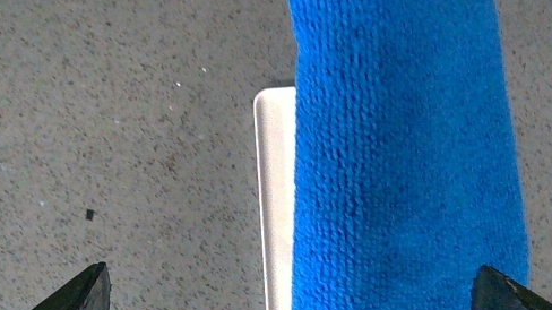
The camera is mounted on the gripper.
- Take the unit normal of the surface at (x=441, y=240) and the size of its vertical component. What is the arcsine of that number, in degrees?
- 60°
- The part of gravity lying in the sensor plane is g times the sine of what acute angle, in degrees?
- 7°
